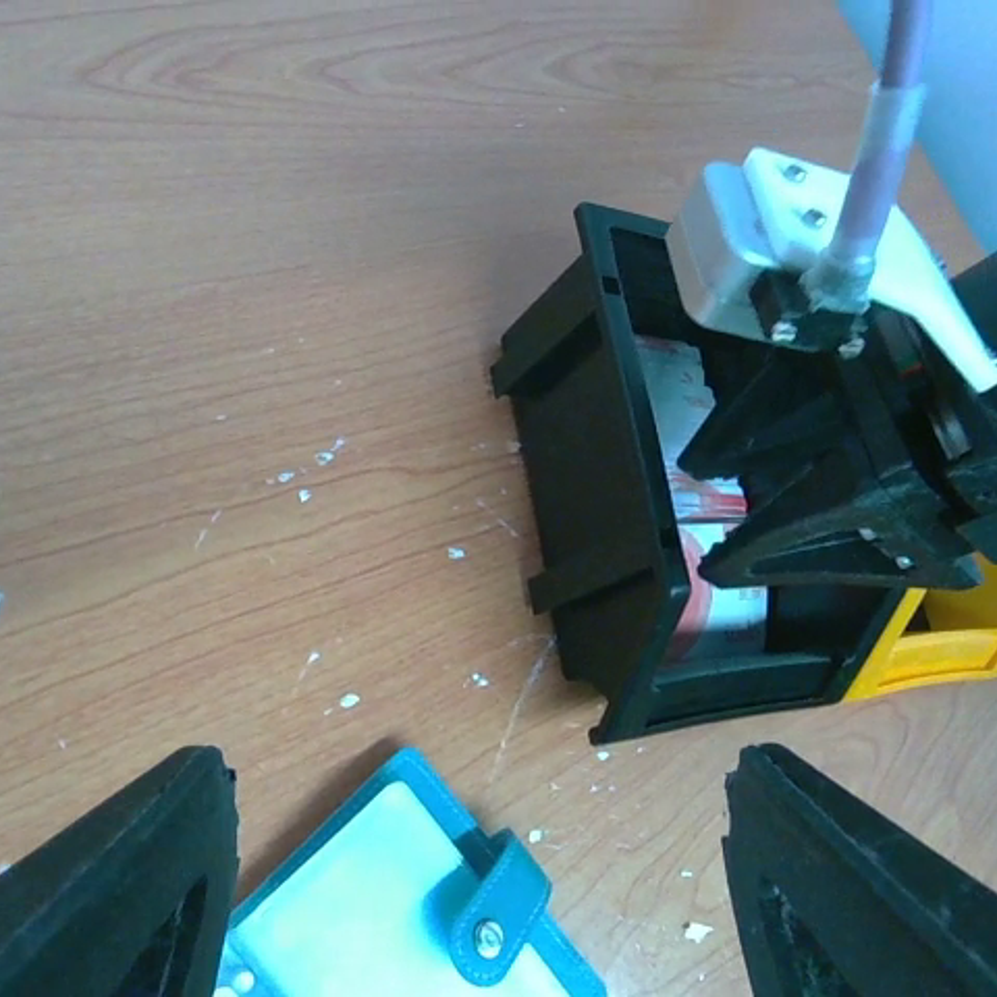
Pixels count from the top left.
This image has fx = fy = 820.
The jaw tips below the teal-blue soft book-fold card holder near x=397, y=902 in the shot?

no

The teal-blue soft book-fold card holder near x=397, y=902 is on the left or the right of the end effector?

left

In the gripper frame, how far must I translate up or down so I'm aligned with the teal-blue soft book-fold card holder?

5.2 inches down

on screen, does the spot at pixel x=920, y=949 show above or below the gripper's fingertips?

below

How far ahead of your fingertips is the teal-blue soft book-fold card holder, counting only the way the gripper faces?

around 3.6 inches

